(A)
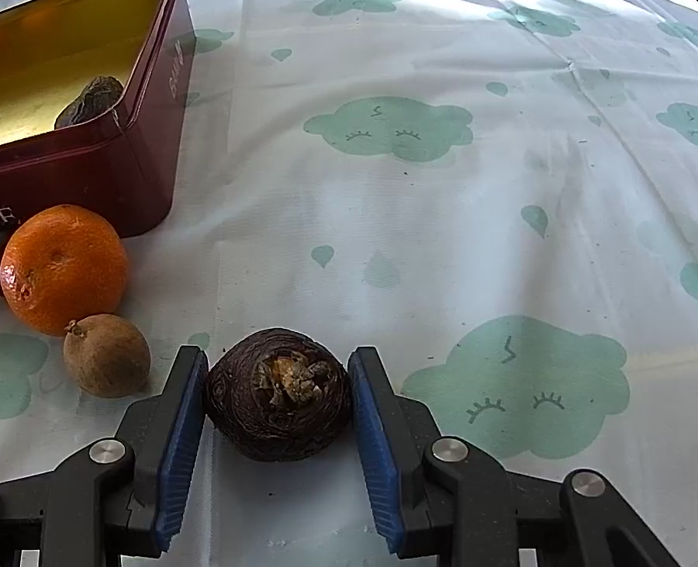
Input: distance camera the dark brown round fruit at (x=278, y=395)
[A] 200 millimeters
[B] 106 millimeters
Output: B
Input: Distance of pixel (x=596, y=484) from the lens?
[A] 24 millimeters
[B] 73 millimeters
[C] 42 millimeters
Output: B
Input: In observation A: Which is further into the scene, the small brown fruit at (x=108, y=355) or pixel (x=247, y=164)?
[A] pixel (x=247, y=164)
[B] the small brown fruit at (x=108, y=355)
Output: A
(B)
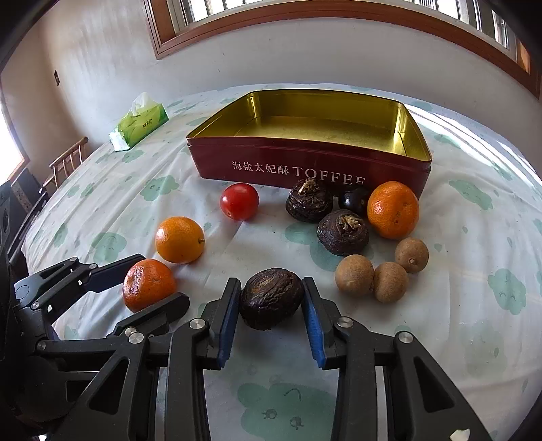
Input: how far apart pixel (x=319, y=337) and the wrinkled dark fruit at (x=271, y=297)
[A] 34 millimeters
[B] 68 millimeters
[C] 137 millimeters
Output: A
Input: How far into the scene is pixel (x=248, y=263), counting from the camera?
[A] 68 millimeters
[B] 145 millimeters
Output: B
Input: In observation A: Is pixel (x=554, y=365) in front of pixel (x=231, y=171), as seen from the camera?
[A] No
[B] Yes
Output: B
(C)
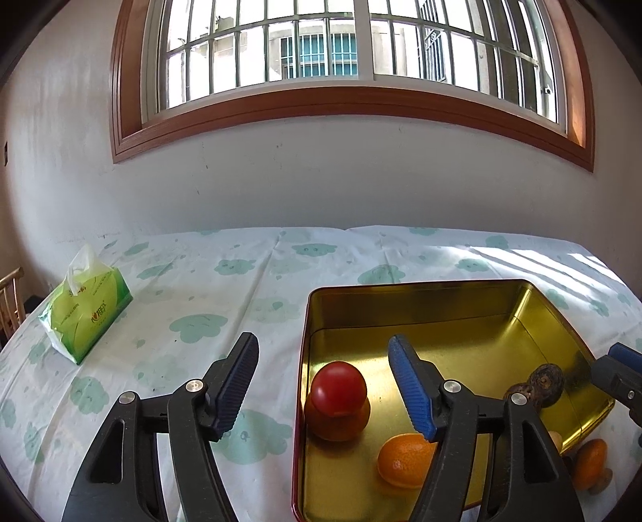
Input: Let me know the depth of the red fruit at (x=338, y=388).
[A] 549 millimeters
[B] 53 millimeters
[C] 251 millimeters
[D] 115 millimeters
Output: D
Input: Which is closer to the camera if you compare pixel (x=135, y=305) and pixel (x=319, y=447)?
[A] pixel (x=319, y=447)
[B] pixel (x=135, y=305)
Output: A
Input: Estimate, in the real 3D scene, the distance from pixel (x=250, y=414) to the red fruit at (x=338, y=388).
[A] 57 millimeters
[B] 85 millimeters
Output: B
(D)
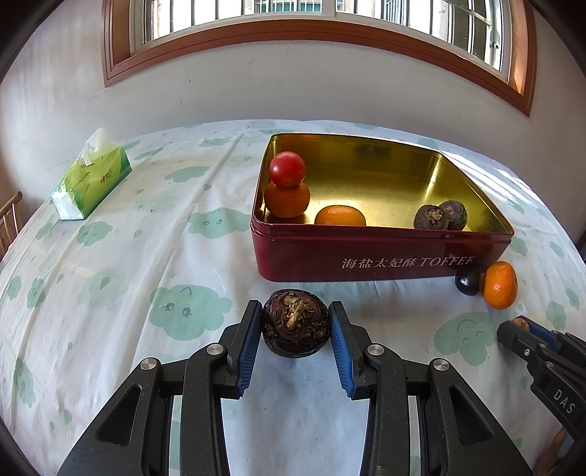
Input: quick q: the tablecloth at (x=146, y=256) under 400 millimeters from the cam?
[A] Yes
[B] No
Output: A
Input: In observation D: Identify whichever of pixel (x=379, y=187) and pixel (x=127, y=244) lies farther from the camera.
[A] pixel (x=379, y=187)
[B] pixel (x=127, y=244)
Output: A
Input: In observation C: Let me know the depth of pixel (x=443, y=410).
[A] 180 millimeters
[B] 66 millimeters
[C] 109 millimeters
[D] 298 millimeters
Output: B
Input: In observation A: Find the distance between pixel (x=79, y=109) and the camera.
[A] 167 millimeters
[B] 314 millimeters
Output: A
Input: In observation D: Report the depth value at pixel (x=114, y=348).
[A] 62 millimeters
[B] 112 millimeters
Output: B
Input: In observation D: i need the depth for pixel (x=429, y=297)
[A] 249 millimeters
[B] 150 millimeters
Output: B
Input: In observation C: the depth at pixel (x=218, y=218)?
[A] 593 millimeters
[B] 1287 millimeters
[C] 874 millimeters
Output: A
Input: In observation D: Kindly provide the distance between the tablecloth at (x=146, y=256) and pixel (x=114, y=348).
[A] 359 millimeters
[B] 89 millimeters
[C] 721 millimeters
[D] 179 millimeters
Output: B
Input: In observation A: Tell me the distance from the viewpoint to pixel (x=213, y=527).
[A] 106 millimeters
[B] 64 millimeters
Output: A
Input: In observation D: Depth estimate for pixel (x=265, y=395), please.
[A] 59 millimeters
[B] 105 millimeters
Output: B
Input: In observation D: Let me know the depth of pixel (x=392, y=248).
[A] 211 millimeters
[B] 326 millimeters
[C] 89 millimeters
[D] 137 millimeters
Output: D
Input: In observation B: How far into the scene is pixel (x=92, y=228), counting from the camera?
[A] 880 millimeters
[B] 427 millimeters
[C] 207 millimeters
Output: C
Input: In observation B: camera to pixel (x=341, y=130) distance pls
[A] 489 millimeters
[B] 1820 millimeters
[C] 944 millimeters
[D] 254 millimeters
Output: D
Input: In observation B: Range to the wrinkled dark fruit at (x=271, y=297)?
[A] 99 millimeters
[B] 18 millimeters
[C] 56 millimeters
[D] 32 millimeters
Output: A
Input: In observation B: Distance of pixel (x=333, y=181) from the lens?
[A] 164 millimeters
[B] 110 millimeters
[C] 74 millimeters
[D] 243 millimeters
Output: A
